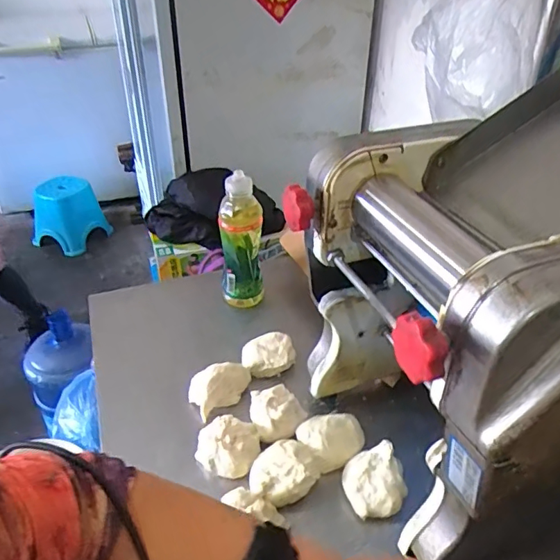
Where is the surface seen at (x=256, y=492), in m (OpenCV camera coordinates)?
(-0.026, 0.233, 0.556)

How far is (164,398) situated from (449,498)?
603 mm

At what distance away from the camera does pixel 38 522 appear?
0.28m

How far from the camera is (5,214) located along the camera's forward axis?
248.5 cm

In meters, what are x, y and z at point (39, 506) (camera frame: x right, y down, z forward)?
(-0.136, 0.128, 0.285)

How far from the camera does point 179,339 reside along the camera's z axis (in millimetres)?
892

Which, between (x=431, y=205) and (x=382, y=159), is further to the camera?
(x=431, y=205)

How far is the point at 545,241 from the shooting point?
1.114ft

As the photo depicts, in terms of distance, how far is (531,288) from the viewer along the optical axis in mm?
304

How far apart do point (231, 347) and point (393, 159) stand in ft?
1.67

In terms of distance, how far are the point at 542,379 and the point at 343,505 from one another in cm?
32.5

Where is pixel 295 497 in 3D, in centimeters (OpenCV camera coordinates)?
(1.7, 23.9, 55.8)

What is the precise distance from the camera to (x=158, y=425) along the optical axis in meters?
0.95

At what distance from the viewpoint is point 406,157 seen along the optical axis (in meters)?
0.49

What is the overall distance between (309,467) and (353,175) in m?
0.33

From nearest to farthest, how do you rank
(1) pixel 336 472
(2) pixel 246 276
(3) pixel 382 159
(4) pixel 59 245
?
1. (3) pixel 382 159
2. (1) pixel 336 472
3. (2) pixel 246 276
4. (4) pixel 59 245

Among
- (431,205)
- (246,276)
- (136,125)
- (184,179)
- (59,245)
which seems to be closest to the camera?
(431,205)

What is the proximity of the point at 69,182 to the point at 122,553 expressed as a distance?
215.5 centimetres

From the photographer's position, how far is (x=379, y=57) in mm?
1385

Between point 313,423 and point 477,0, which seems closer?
point 477,0

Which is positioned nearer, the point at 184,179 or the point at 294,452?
the point at 294,452

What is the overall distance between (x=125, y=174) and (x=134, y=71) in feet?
1.76

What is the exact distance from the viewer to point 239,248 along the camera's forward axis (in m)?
0.81
